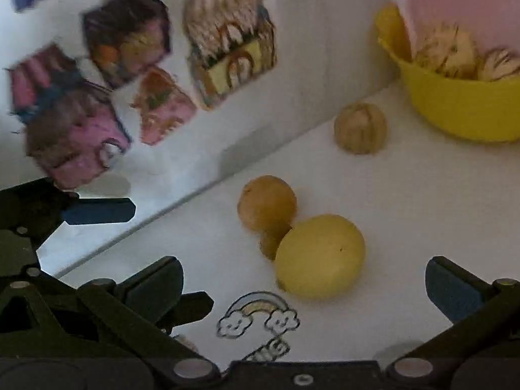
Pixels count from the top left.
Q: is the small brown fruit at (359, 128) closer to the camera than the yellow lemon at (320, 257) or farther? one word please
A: farther
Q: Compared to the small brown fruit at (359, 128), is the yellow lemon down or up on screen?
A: down
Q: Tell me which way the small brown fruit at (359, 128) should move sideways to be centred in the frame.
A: left
